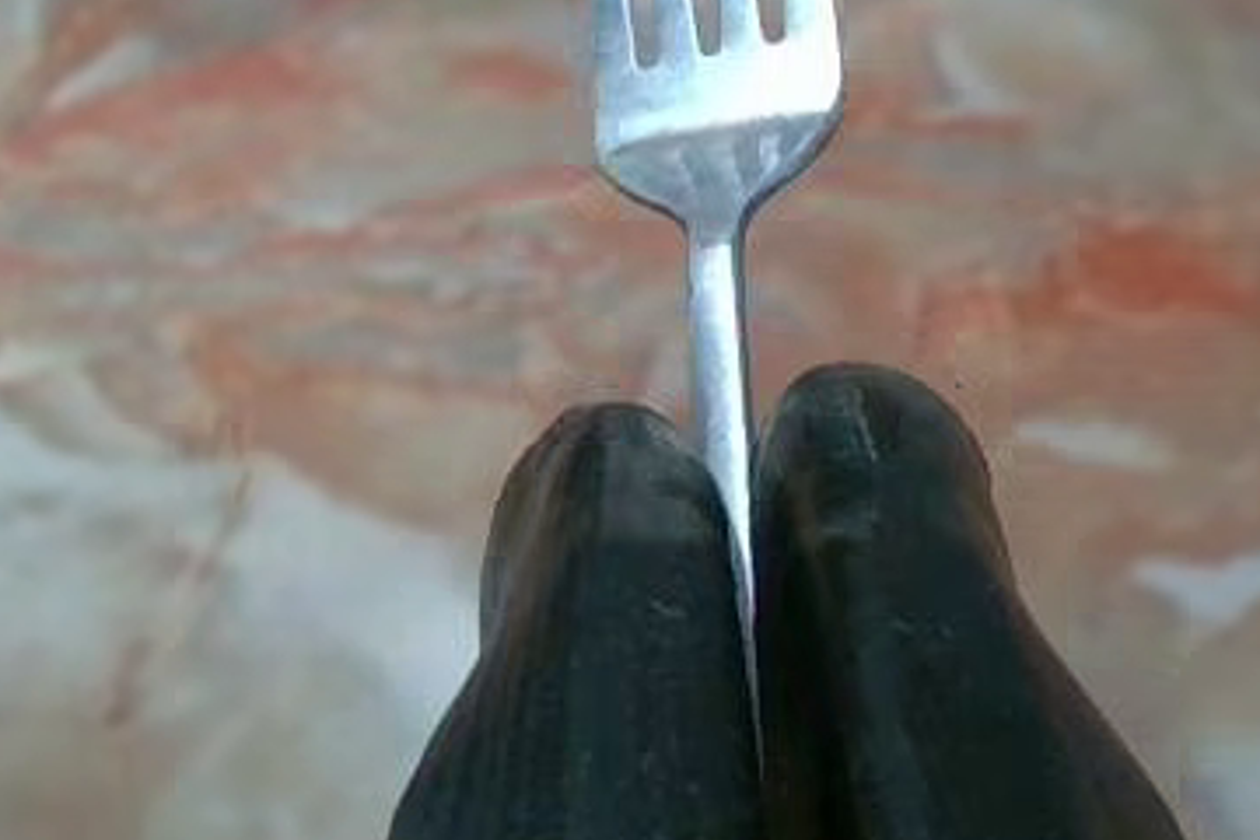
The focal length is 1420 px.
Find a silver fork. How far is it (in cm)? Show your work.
Pixel: (715, 124)
Opposite edges: (601, 157), (827, 136)
Size in the image = sqrt((827 - 601)^2 + (157 - 136)^2) = 227 px
True size ≈ 2.1 cm
Depth = focal length * true size / size in the image = 1420 * 2.1 / 227 = 13.1 cm
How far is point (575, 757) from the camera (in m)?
0.064
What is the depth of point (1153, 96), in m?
0.281
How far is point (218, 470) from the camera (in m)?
0.208
